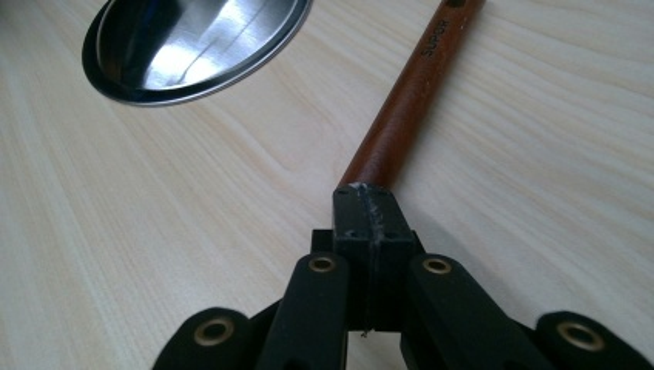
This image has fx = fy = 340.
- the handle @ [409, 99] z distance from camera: 11.0 centimeters
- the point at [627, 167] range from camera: 11.5 centimeters
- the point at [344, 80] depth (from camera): 15.8 centimeters
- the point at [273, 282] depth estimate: 12.2 centimeters
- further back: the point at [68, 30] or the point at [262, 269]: the point at [68, 30]
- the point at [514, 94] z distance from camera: 13.7 centimeters
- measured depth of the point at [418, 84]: 11.2 centimeters
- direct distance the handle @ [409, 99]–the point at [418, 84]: 0.8 centimeters
